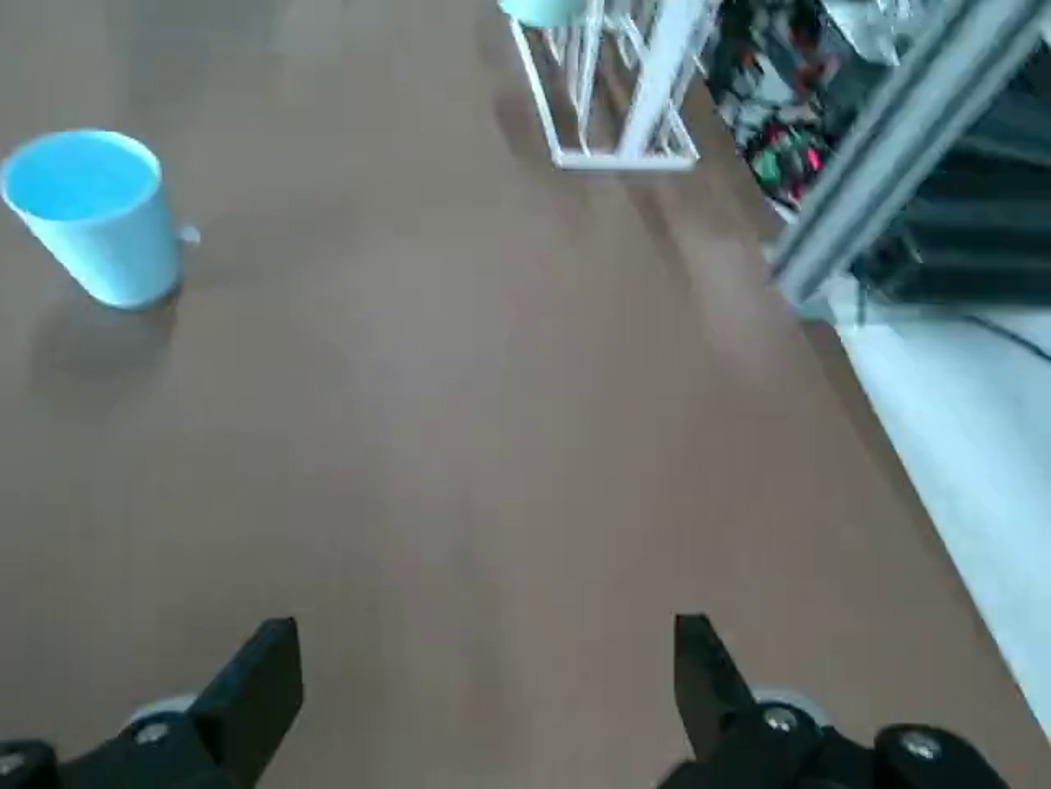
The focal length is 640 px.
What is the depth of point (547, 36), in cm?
62.6
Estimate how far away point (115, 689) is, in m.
0.299
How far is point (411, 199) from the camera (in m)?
0.494
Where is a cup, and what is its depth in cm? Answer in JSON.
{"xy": [86, 188], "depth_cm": 38.2}
